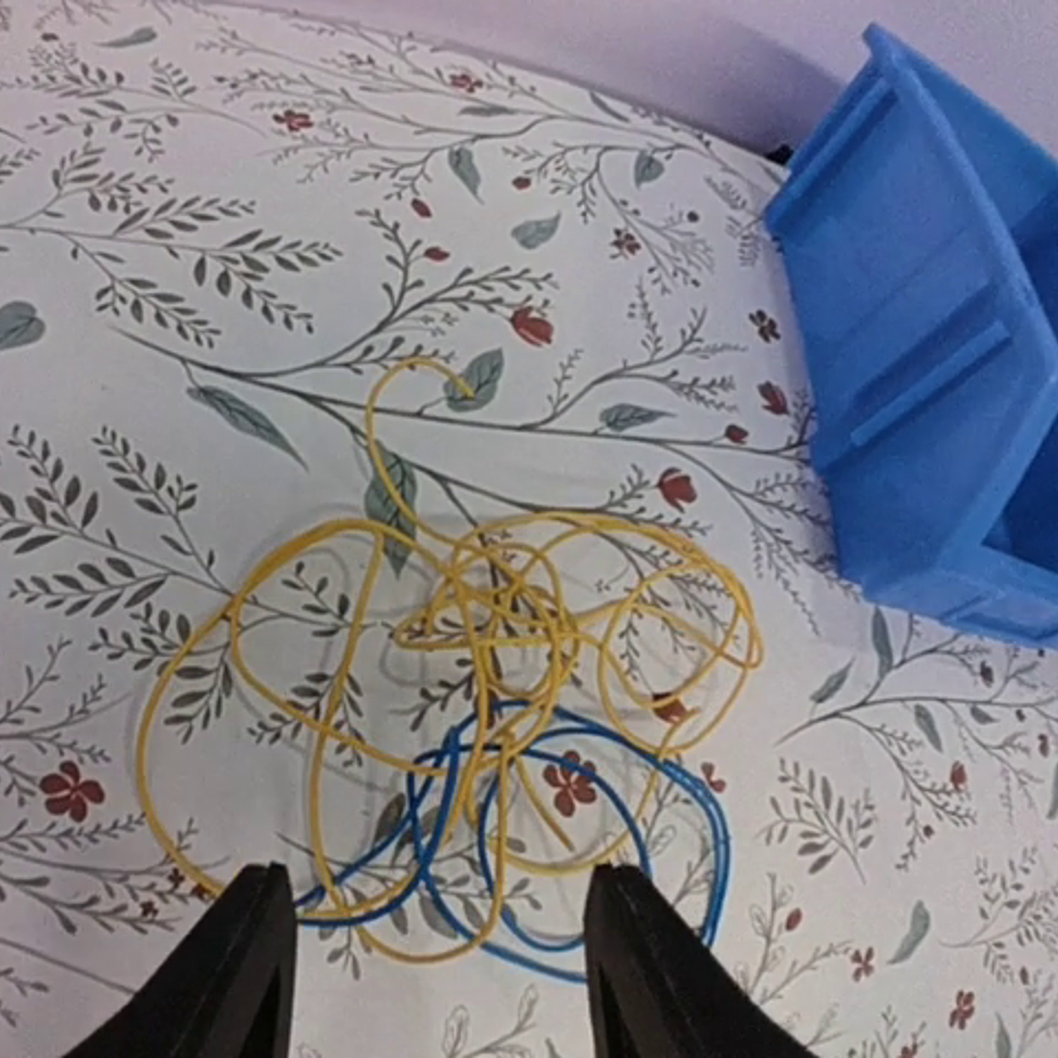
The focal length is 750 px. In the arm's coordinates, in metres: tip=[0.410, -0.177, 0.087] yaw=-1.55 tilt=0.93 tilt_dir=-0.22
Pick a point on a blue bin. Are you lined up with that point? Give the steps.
Blue bin: at (970, 303)
Where the gripper would land if it went straight down: (337, 877)
Gap right in the image ≈ 0.165 m
Gap up in the image ≈ 0.145 m
Image right, in the arm's axes = (cos(yaw), sin(yaw)) = (cos(-1.55), sin(-1.55)) = (0.021, -1.000)
Image up, in the arm's axes = (-sin(yaw), cos(yaw)) = (1.000, 0.021)
Move = gap right · image right + gap up · image up = 0.165 · (0.021, -1.000) + 0.145 · (1.000, 0.021) = (0.148, -0.162) m
Goal = tip + move = (0.410, -0.177) + (0.148, -0.162) = (0.558, -0.339) m
Length of the move = √(0.148² + (-0.162)²) = 0.219 m
Lined up (within 0.02 m)? 0.219 ≥ 0.02, so no
